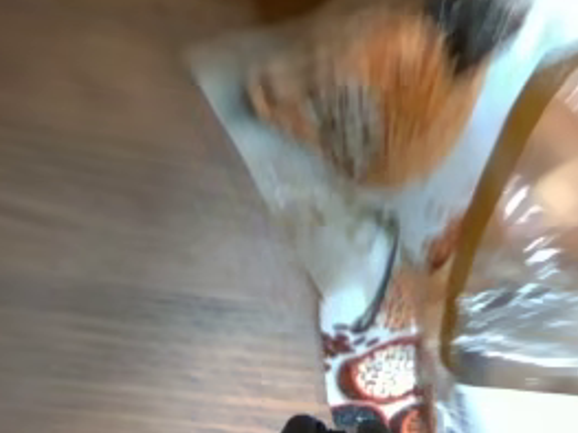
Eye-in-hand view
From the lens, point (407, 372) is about 15.6 cm away.
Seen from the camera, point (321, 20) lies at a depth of 12.3 cm.
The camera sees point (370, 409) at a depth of 15.9 cm.
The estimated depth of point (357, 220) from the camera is 14.0 cm.
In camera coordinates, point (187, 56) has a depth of 12.6 cm.
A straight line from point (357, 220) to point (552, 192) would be 4.0 cm long.
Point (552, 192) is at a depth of 14.0 cm.
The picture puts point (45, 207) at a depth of 13.9 cm.
